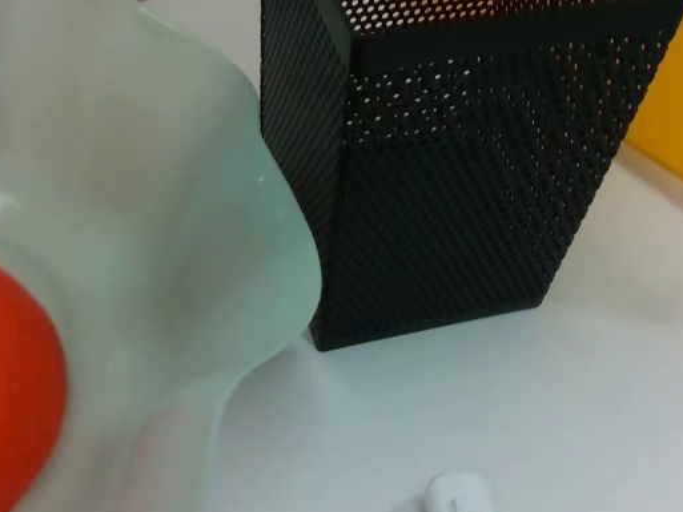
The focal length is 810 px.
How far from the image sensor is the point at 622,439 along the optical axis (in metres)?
0.224

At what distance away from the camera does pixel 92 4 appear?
0.234 m

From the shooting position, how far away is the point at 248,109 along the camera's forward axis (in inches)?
8.31

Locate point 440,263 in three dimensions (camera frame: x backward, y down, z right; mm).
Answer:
(-213, 2, 26)

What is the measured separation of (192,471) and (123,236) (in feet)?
0.339

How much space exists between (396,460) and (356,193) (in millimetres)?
77

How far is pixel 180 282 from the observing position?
0.214 metres

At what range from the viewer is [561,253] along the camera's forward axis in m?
0.227

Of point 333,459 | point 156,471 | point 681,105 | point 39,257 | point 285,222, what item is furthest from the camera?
point 681,105

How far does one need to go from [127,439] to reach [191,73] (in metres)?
0.101

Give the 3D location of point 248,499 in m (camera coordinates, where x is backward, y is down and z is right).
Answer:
(-0.204, 0.061, -0.023)

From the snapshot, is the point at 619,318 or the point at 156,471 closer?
the point at 156,471

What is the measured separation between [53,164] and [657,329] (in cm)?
18.9

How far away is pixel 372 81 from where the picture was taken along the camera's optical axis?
0.507ft

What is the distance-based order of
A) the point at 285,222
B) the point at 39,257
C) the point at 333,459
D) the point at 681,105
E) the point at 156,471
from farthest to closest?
the point at 681,105, the point at 39,257, the point at 333,459, the point at 285,222, the point at 156,471

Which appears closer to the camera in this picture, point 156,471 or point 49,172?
point 156,471

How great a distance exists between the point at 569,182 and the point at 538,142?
22 mm

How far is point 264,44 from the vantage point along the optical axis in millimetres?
217

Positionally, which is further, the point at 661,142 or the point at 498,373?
the point at 661,142

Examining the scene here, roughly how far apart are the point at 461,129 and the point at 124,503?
104 mm

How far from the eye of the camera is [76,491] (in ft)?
0.635

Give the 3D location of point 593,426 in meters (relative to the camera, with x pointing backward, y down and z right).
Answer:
(-0.226, 0.046, 0.068)

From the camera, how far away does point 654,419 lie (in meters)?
0.229
